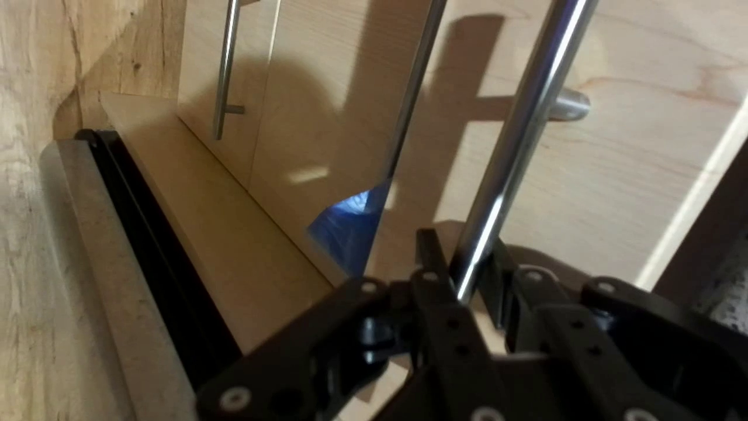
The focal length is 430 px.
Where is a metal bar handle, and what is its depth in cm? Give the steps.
Location: (492, 187)
Opposite edges: (498, 138), (532, 152)
Apparent size = sqrt((532 - 498)^2 + (152 - 138)^2) = 37 px
Actual size: about 1.1 cm
Distance from the camera = focal length * actual size / apparent size = 430 * 1.1 / 37 = 12.8 cm
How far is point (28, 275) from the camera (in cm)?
75.6
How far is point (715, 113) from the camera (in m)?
0.118
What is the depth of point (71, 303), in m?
0.394
